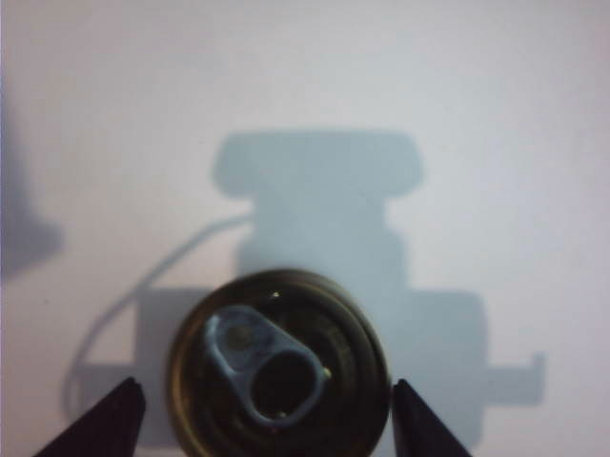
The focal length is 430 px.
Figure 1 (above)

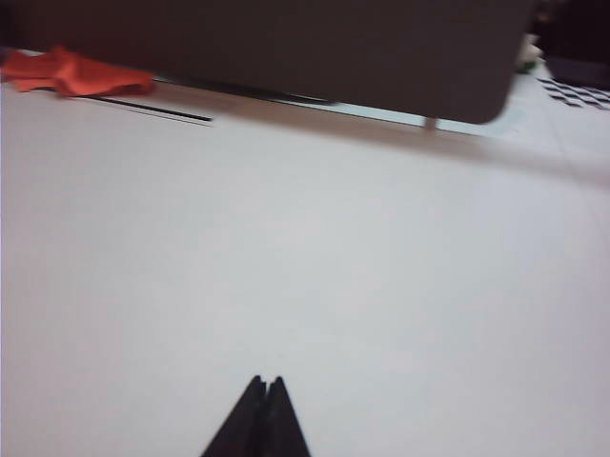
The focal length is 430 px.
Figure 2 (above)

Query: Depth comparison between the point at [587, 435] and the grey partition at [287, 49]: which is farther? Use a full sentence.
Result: Comparing the point at [587, 435] with the grey partition at [287, 49], the object at greater depth is the grey partition at [287, 49].
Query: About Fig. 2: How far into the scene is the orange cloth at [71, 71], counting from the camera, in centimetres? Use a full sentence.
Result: The orange cloth at [71, 71] has a depth from the camera of 70.8 cm.
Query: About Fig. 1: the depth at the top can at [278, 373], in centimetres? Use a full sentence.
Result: Seen from the camera, the top can at [278, 373] lies at a depth of 10.7 cm.
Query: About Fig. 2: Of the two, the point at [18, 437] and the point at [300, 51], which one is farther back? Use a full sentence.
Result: Of the point at [18, 437] and the point at [300, 51], the more distant from the viewpoint is the point at [300, 51].
